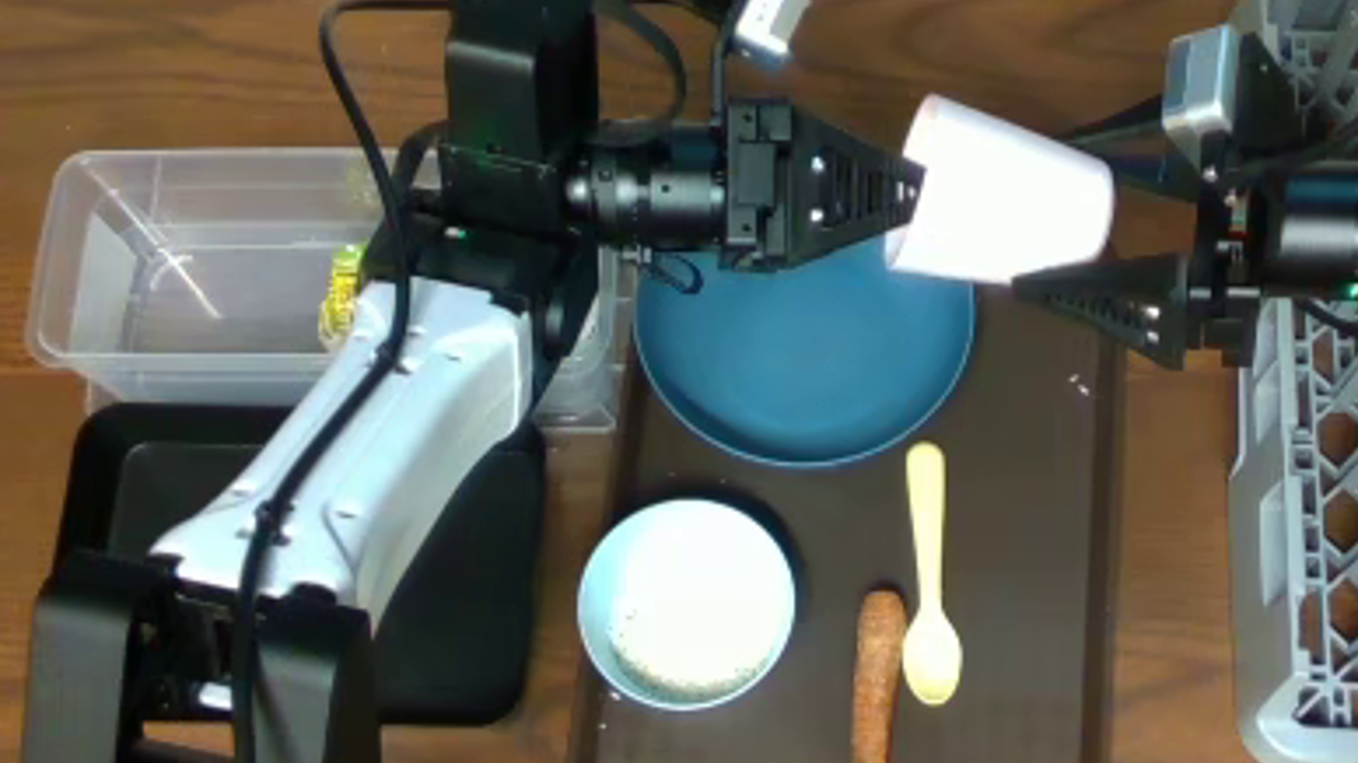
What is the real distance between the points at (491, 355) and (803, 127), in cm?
18.1
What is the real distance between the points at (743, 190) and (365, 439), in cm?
23.4
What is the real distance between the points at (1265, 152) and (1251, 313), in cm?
6.8
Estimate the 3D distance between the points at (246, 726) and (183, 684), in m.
0.06
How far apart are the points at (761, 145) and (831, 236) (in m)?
0.06
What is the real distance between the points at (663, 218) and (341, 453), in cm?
20.9
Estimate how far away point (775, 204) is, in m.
0.68
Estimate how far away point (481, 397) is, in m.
0.59
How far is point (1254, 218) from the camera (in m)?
0.64
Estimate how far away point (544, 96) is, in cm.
62.4
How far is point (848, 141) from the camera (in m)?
0.69
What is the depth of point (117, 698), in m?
0.46
